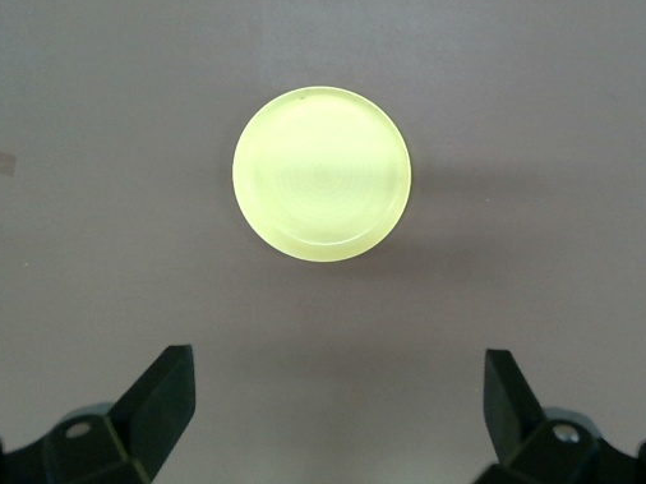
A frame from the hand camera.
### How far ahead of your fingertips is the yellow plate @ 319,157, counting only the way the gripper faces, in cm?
approx. 36.9 cm

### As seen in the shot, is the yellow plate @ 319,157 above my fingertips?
yes

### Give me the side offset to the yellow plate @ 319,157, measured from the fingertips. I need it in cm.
left 4.5 cm

